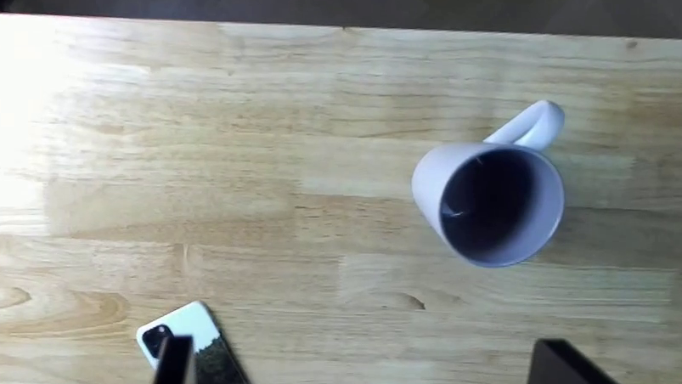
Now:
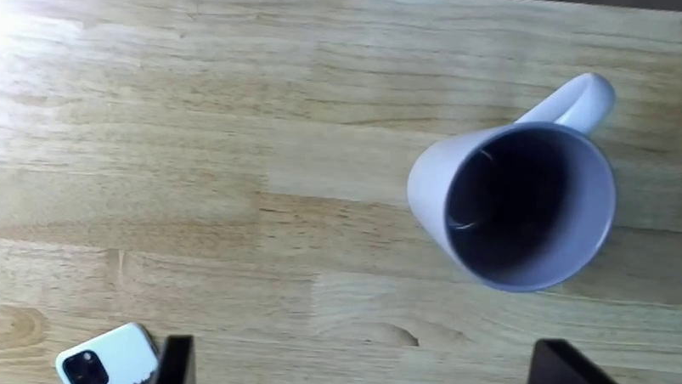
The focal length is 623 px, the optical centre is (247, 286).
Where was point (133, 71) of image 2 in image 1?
[192, 103]
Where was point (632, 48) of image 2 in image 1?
[586, 67]
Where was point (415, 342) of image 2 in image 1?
[422, 306]
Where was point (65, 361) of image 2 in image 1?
[144, 334]
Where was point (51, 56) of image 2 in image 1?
[126, 94]
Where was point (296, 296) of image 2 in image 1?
[326, 274]
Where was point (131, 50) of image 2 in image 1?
[189, 87]
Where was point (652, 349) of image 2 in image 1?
[611, 303]
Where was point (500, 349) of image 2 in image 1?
[490, 308]
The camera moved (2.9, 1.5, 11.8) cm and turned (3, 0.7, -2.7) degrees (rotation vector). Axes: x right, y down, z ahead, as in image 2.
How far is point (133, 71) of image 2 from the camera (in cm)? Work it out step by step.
In image 1: (192, 103)
Lens distortion: small
With the camera's turn undone = (192, 103) rotated by (-3, -0.7, 2.7) degrees = (193, 135)
Disparity in y = 135 - 71 = 64 px
Pixels from centre = 135 - 286 = -151 px
Depth = (focal length * move down - pixels from centre * move ahead) / disparity = (623 * 1.5 - (-151) * 11.8) / 64 = (934.5 - (-1781.8)) / 64 = 2716.3 / 64 = 42.4 cm
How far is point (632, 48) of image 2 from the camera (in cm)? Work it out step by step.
In image 1: (586, 67)
Lens distortion: small
With the camera's turn undone = (586, 67) rotated by (-3, -0.7, 2.7) degrees = (580, 120)
Disparity in y = 120 - 48 = 72 px
Pixels from centre = 120 - 286 = -166 px
Depth = (focal length * move down - pixels from centre * move ahead) / disparity = (623 * 1.5 - (-166) * 11.8) / 72 = (934.5 - (-1958.8)) / 72 = 2893.3 / 72 = 40.2 cm
